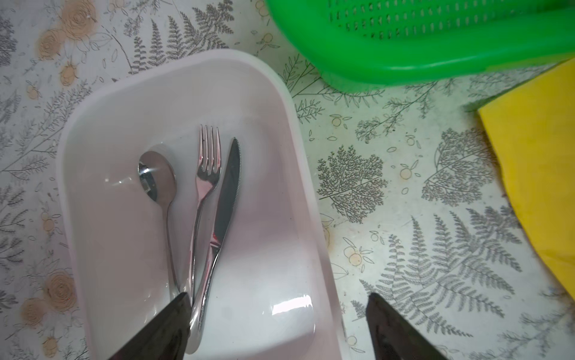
Query: which way do i move the gripper sideways to line up with the knife located at [228, 193]?
Result: left
Query: Should the fork located at [207, 162] go left or right, in this view, to end up in line with the gripper?
Result: right
Query: Give the horizontal direction the spoon located at [157, 184] has to move in to be centred in the image.
Result: right
Query: As seen in this image, should the gripper go up or down to move toward the fork located at [207, 162]?
Result: up
